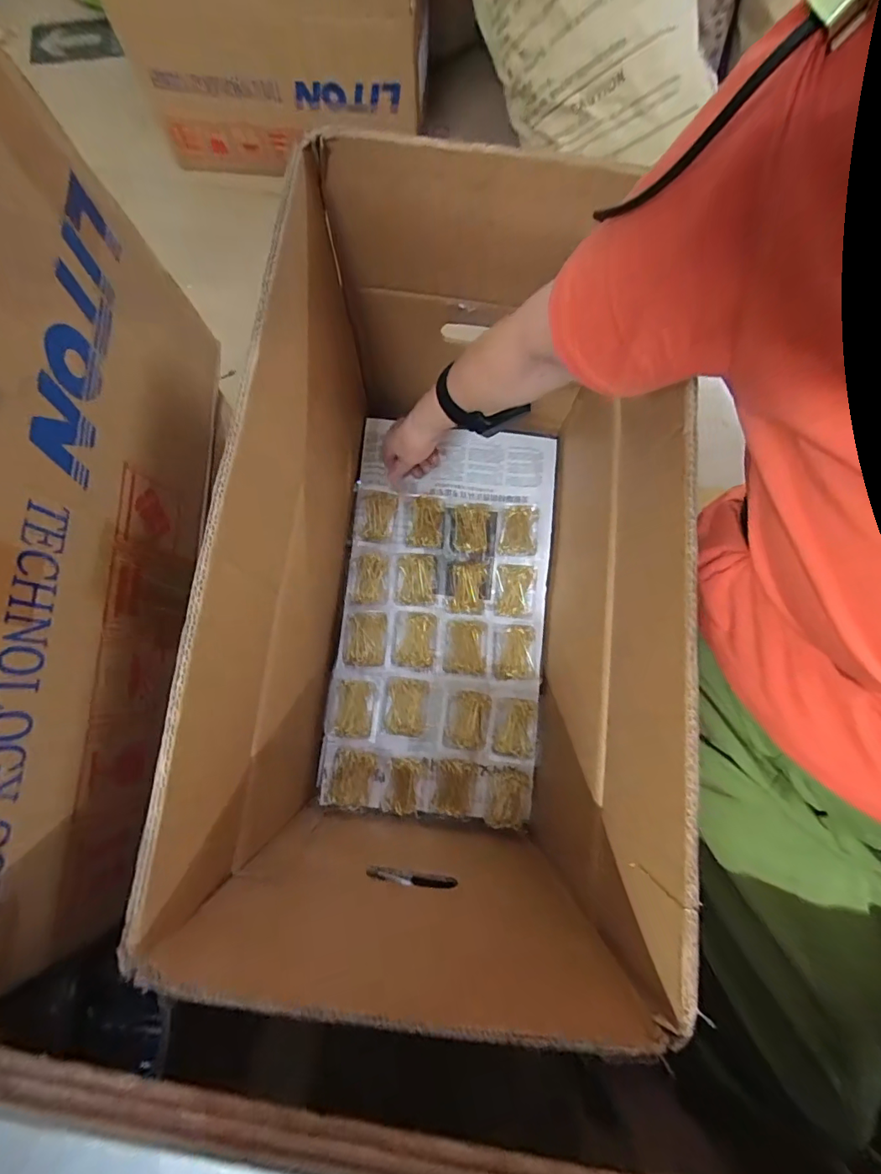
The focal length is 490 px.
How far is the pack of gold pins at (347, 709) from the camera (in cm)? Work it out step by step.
Opposite edges: (350, 679), (350, 738)
Physical size ~ 7.9 cm
Size in the image = 738 - 679 = 59 px
Depth = focal length * physical size / size in the image = 490 * 7.9 / 59 = 65.6 cm
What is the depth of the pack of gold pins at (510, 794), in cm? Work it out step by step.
Opposite edges: (507, 766), (507, 829)
Physical size ~ 8.4 cm
Size in the image = 829 - 766 = 63 px
Depth = focal length * physical size / size in the image = 490 * 8.4 / 63 = 65.3 cm
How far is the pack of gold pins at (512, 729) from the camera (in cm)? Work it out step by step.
Opposite edges: (514, 698), (514, 758)
Physical size ~ 8.0 cm
Size in the image = 758 - 698 = 60 px
Depth = focal length * physical size / size in the image = 490 * 8.0 / 60 = 65.3 cm
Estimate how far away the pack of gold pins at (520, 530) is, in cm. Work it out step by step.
Opposite edges: (518, 505), (518, 555)
Physical size ~ 7.2 cm
Size in the image = 555 - 505 = 50 px
Depth = focal length * physical size / size in the image = 490 * 7.2 / 50 = 70.6 cm
